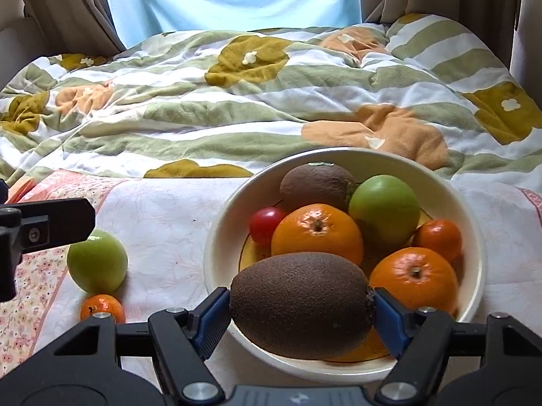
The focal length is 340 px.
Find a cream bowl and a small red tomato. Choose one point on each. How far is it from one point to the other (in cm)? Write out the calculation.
Cream bowl: at (440, 200), depth ~ 25.4 cm
Small red tomato: at (261, 224), depth ~ 25.6 cm
Difference in the image plane ~ 14.3 cm
Depth difference = 25.6 - 25.4 = 0.2 cm
Straight-line distance = sqrt(difference in the image plane**2 + depth difference**2) = sqrt(14.3**2 + 0.2**2) = 14.3 cm
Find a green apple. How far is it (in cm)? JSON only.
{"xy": [96, 261], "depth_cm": 23.1}
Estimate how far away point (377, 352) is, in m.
0.195
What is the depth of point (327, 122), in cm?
67.3
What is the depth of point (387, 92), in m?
0.710
